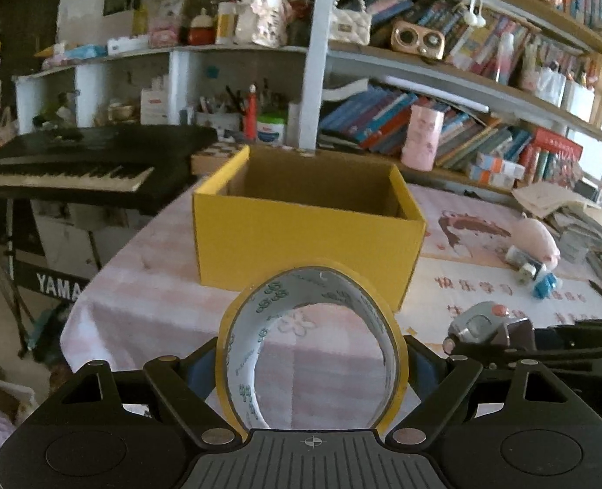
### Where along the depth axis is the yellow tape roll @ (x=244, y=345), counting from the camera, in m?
0.138

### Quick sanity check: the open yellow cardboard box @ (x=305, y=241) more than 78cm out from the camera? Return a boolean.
False

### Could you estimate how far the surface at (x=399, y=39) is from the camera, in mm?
649

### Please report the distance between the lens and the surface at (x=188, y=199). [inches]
22.8

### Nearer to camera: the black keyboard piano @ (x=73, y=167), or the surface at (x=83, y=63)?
black keyboard piano @ (x=73, y=167)

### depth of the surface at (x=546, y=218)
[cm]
73.7

